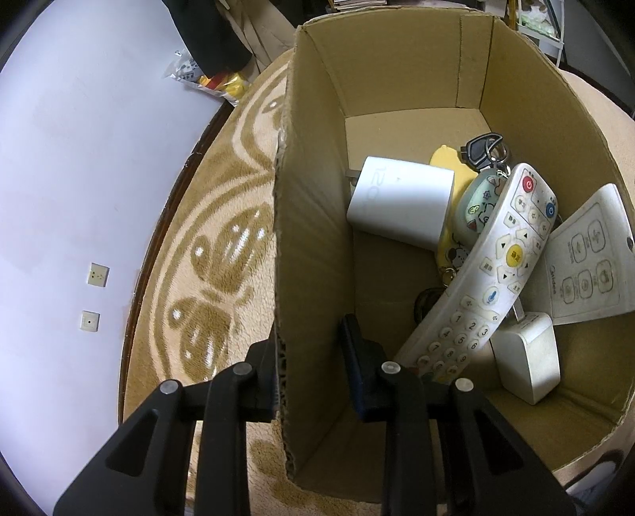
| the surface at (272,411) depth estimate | 6.4 cm |
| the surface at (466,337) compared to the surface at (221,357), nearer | the surface at (466,337) |
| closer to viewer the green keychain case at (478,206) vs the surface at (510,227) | the surface at (510,227) |
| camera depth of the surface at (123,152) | 66.7 cm |
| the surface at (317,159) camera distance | 11.4 cm |
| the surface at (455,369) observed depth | 11.0 cm |
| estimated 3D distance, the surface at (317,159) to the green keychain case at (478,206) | 9.4 cm |
